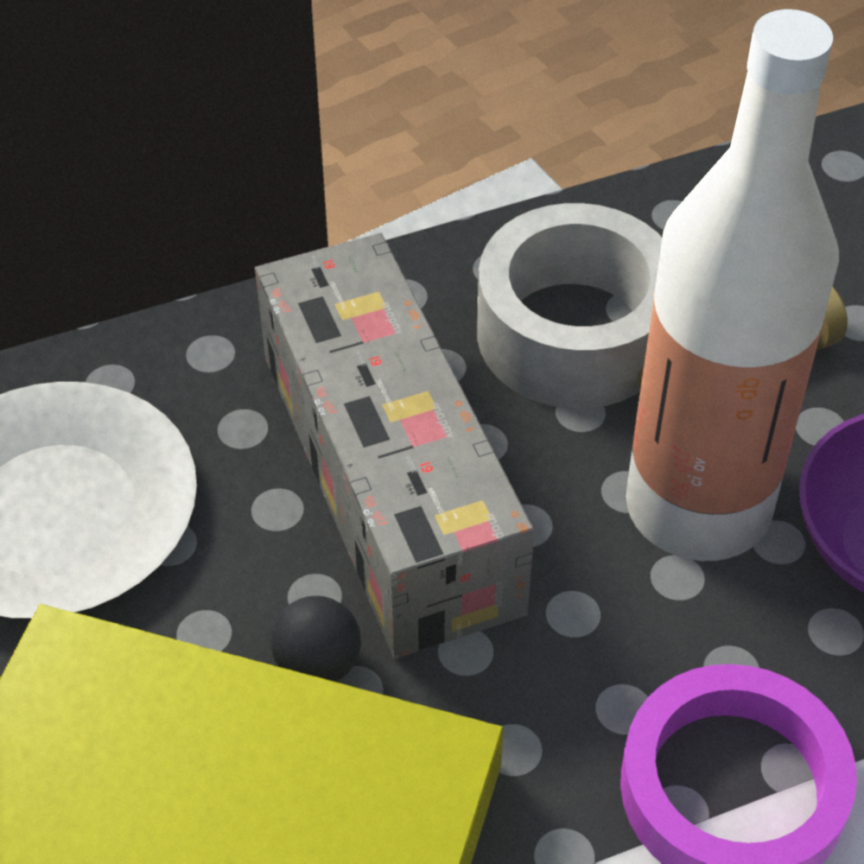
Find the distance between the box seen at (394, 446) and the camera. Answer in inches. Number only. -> 32.7
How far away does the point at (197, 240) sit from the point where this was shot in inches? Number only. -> 54.6
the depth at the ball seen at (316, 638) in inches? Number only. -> 31.7
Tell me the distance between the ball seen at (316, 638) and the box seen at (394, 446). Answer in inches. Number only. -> 3.9
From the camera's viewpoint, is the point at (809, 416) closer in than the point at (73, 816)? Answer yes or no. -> No
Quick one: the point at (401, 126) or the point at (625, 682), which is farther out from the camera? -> point at (401, 126)
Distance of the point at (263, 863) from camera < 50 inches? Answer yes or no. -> Yes
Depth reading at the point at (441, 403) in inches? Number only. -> 33.3
